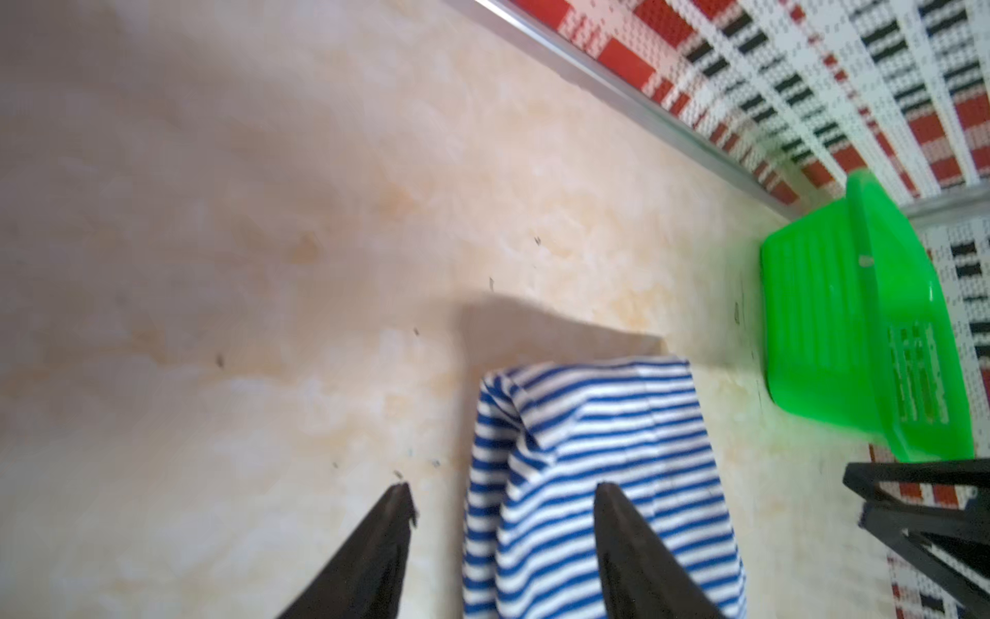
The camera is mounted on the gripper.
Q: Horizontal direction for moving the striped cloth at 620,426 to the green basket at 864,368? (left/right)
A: right
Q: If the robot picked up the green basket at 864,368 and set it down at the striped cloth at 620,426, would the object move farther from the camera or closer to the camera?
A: closer
